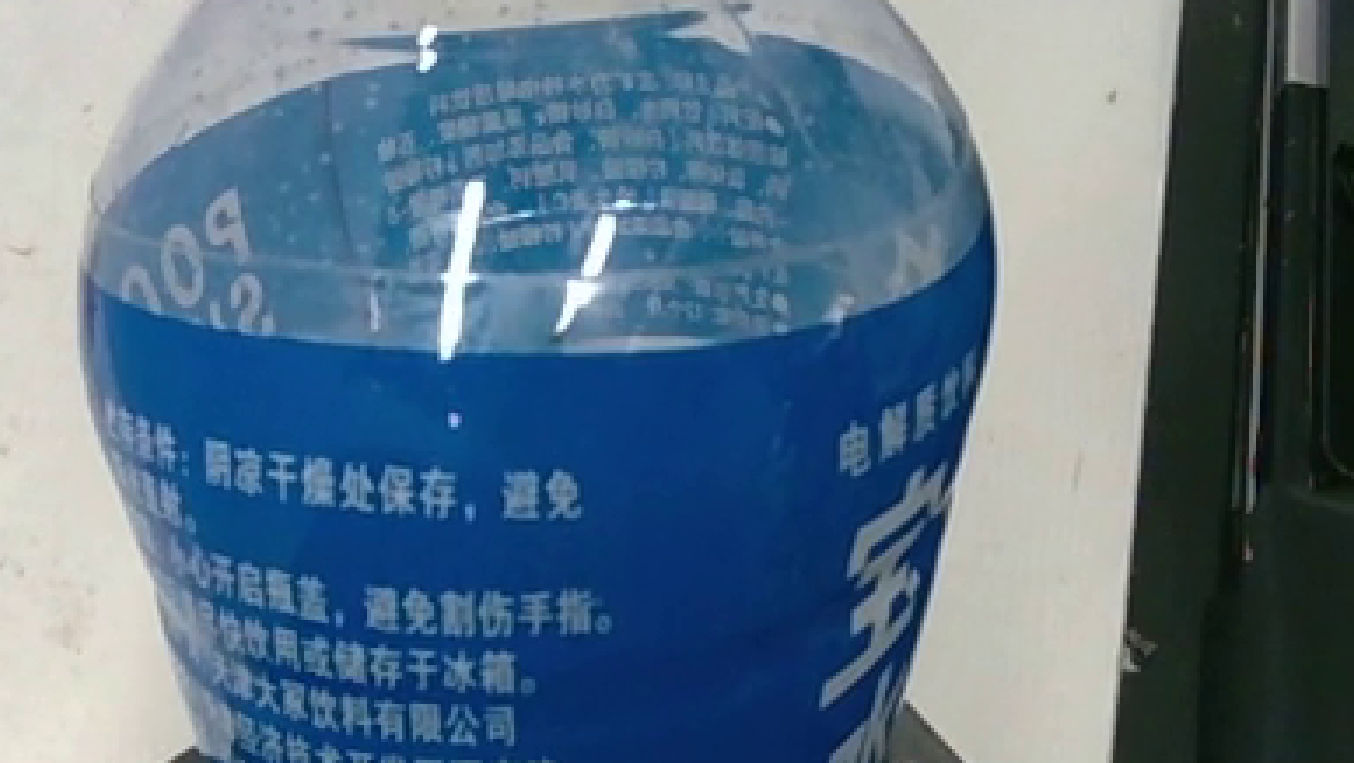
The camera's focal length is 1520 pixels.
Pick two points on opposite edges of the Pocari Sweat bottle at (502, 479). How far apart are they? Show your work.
Real size: about 4.6 cm
Endpoints: (120, 479), (949, 479)
Size in pixels = 949 - 120 = 829 px
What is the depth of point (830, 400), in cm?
7.6
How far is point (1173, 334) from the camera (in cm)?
42.2
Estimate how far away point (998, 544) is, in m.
0.387
